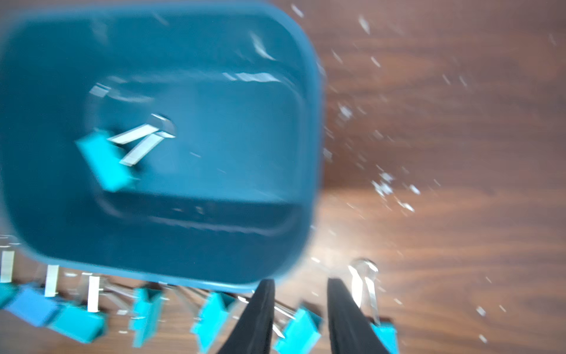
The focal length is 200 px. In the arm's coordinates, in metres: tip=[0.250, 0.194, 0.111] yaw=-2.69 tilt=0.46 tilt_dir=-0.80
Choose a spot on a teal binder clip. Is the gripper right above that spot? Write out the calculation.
Teal binder clip: pixel (362, 266)
Spot straight below the gripper: (303, 264)
Gap right in the image ≈ 0.050 m
Gap up in the image ≈ -0.026 m
Image right, in the arm's axes = (cos(yaw), sin(yaw)) = (cos(-2.69), sin(-2.69)) = (-0.900, -0.436)
Image up, in the arm's axes = (-sin(yaw), cos(yaw)) = (0.436, -0.900)
Move = gap right * image right + gap up * image up = 0.050 * (-0.900, -0.436) + (-0.026) * (0.436, -0.900) = (-0.056, 0.002) m
Target = tip + move = (0.250, 0.194) + (-0.056, 0.002) = (0.194, 0.196) m
Length of the move = sqrt((-0.056)^2 + 0.002^2) = 0.056 m
Lined up (within 0.02 m)? 0.056 >= 0.02, so no
